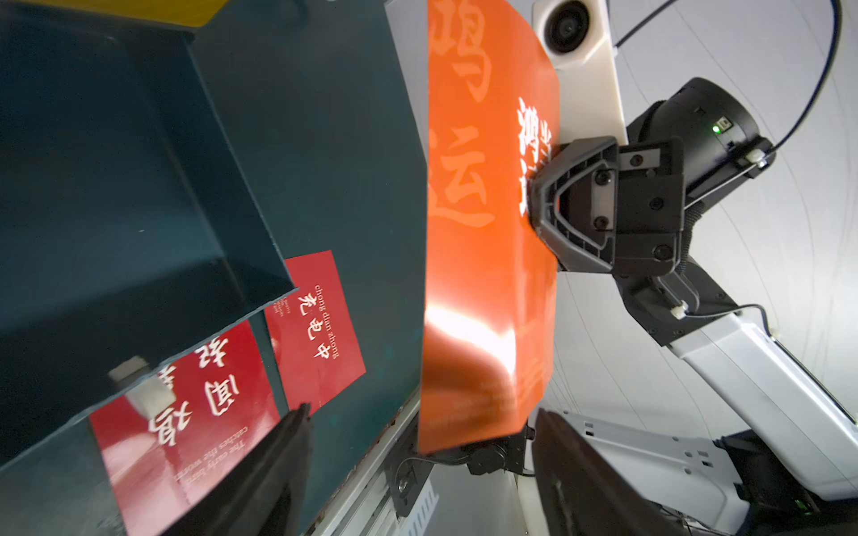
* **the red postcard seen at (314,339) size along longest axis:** 13.6 cm
